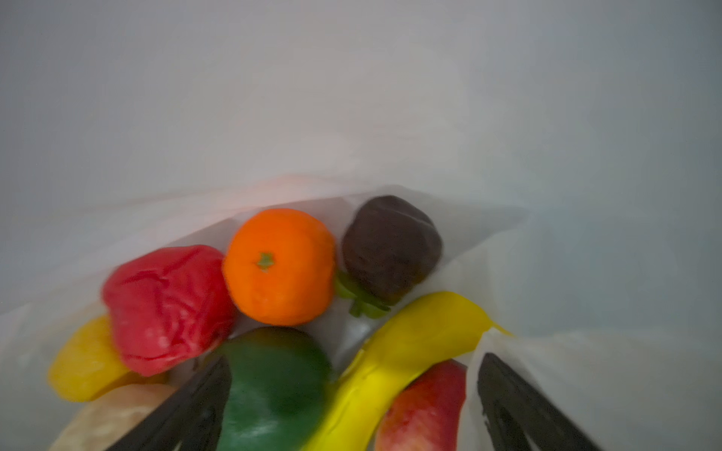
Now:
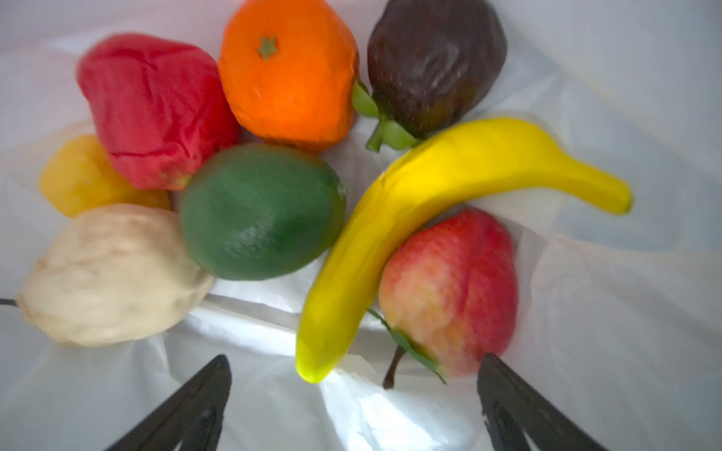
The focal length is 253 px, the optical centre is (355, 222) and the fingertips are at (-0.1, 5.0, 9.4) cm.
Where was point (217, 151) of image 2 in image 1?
[215, 337]
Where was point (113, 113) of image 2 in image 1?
[129, 327]
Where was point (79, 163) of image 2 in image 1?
[93, 350]
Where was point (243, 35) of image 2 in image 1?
[244, 250]
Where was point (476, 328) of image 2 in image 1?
out of view
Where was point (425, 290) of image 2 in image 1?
out of view
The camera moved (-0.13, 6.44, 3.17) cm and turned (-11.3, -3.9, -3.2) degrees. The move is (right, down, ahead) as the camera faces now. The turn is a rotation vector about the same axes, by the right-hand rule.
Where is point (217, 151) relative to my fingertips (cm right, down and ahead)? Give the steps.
Same point in image 1: (215, 337)
Lens distortion: small, but non-square pixels can throw off triangulation
Estimated depth ≈ 13.7 cm
Right of the camera ≈ -7.5 cm
Down from the camera ≈ -3.6 cm
From the fingertips = (right, down, depth) − fingertips = (-7.5, -3.6, 13.7) − (-0.1, 5.0, 9.4) = (-7.4, -8.6, 4.3) cm
Between the fingers? no
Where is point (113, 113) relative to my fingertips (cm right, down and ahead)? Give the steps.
Same point in image 1: (129, 327)
Lens distortion: small, but non-square pixels can throw off triangulation
Estimated depth ≈ 11.8 cm
Right of the camera ≈ -11.3 cm
Down from the camera ≈ -4.8 cm
From the fingertips = (right, down, depth) − fingertips = (-11.3, -4.8, 11.8) − (-0.1, 5.0, 9.4) = (-11.2, -9.8, 2.4) cm
Between the fingers? no
